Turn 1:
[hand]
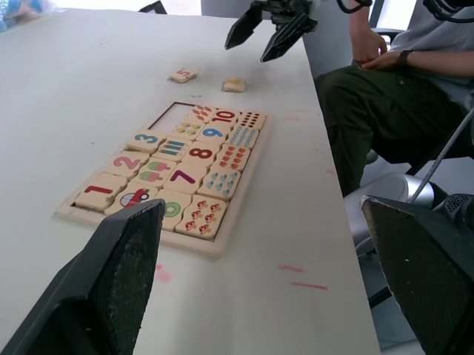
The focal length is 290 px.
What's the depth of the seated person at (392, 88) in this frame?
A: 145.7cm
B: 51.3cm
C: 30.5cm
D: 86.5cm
D
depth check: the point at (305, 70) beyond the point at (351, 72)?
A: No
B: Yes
A
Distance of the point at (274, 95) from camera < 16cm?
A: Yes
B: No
B
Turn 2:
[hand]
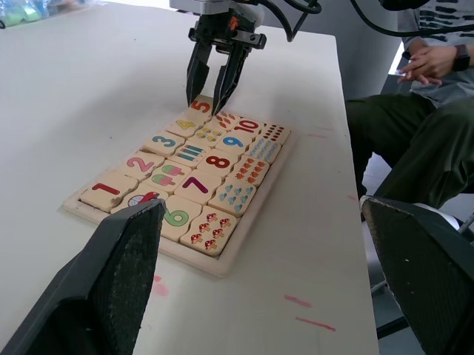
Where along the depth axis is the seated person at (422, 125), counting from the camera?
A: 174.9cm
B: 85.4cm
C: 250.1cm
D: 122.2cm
B
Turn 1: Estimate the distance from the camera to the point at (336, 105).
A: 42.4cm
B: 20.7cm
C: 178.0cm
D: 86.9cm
D
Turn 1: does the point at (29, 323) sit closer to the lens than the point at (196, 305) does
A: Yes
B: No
A
